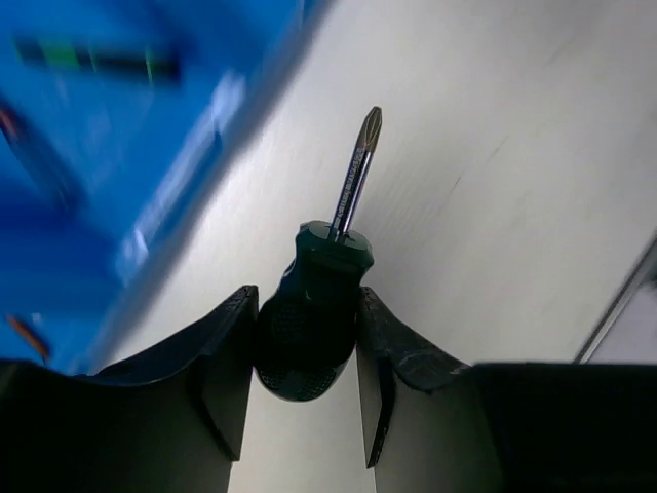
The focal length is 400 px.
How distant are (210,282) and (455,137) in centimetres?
20.6

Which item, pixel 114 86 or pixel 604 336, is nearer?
pixel 114 86

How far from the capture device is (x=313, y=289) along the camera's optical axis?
13.6 cm

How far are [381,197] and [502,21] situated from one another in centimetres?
15.4

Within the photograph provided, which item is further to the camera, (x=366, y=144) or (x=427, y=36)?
(x=427, y=36)

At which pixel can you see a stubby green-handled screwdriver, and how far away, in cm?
[313,308], 13.5 cm

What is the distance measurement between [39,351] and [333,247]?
0.256m

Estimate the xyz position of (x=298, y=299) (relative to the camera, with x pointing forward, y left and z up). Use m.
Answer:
(0.136, 0.008, -0.016)

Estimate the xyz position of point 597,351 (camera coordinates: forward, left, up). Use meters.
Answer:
(0.319, -0.222, -0.081)

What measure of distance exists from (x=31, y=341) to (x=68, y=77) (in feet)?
0.597

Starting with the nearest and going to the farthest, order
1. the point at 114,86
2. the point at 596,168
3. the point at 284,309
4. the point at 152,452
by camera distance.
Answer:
the point at 152,452 < the point at 284,309 < the point at 114,86 < the point at 596,168

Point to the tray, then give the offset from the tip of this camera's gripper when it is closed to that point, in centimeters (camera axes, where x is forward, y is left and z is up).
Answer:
[123,175], offset (12.3, 12.9, 6.8)

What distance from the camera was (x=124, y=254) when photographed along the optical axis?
27.8cm

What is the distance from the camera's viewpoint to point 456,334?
308 millimetres

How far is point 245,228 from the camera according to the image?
286mm

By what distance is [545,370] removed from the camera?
34 mm

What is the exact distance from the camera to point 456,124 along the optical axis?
0.958ft

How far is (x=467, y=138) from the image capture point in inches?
11.57

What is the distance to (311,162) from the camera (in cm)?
28.6
